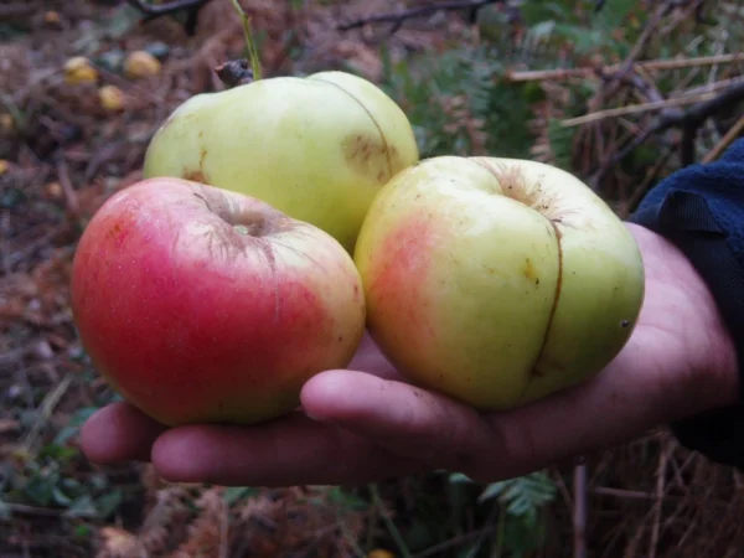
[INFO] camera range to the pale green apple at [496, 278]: 14.0 in
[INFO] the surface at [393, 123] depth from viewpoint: 16.3 in
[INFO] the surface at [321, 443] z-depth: 14.9 in
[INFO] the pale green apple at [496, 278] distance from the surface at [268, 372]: 2.8 in
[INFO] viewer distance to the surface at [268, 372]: 13.9 in
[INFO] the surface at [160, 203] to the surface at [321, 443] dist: 3.4 in
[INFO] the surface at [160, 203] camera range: 14.2 in
